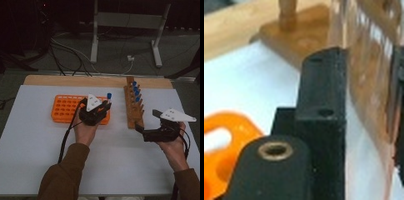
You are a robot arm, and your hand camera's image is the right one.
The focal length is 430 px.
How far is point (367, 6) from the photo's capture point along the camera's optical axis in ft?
0.236

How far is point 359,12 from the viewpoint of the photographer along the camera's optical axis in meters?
0.073

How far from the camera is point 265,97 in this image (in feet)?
1.009

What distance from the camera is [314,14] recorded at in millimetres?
364

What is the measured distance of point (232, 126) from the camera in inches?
8.47

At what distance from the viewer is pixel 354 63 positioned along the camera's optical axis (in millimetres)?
76

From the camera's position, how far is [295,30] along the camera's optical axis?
0.344 meters

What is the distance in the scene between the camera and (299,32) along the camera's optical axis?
34.3 cm

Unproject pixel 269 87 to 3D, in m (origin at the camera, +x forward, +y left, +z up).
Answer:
(0.315, 0.024, 0.010)

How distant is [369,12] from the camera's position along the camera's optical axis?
0.237 feet
